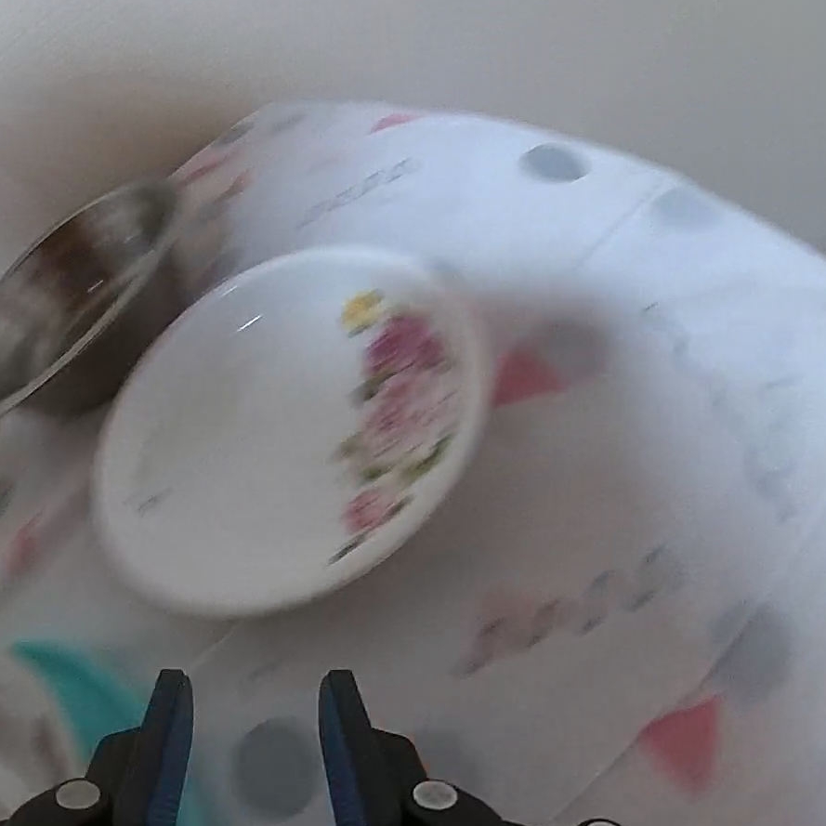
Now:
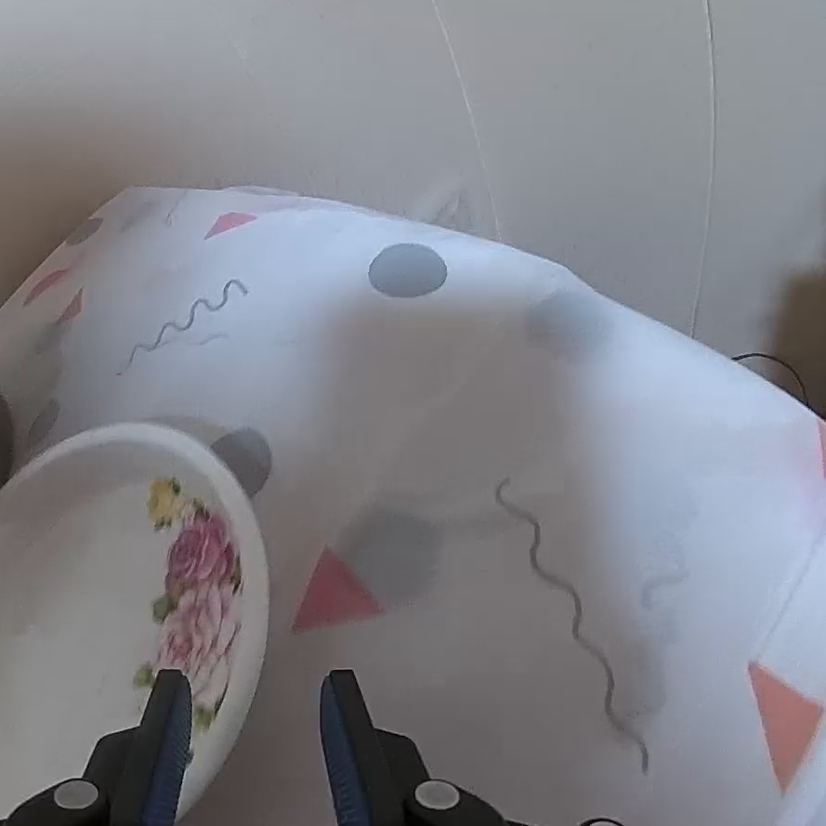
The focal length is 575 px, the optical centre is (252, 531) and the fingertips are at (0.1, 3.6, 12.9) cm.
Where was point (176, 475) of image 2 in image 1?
[379, 286]
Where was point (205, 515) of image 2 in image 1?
[405, 318]
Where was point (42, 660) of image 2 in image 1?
[229, 450]
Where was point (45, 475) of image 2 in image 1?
[239, 292]
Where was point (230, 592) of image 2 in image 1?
[431, 375]
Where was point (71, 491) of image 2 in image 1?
[266, 305]
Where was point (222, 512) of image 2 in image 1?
[431, 307]
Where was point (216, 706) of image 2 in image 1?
[432, 455]
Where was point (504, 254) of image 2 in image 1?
[631, 160]
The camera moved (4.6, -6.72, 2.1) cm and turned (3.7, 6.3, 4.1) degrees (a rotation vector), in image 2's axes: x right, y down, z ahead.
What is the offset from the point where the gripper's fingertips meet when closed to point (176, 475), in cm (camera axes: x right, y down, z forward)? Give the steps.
In image 1: (379, 286)
Lens distortion: too large to triangulate
Estimated depth ≈ 20.5 cm
Right of the camera = (x - centre x) × depth / focal length = (176 - 252) × 20.5 / 575 = -2.7 cm
Down from the camera = (y - centre y) × depth / focal length = (475 - 531) × 20.5 / 575 = -2.0 cm
Offset = (right, down, depth) - fingertips = (-2.7, -2.0, 20.5) - (0.1, 3.6, 12.9) = (-2.8, -5.6, 7.6) cm
Between the fingers? no
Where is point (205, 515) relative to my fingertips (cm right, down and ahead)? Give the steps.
In image 1: (405, 318)
Lens distortion: too large to triangulate
Estimated depth ≈ 19.6 cm
Right of the camera = (x - centre x) × depth / focal length = (205 - 252) × 19.6 / 575 = -1.6 cm
Down from the camera = (y - centre y) × depth / focal length = (515 - 531) × 19.6 / 575 = -0.5 cm
Offset = (right, down, depth) - fingertips = (-1.6, -0.5, 19.6) - (0.1, 3.6, 12.9) = (-1.7, -4.1, 6.7) cm
Between the fingers? no
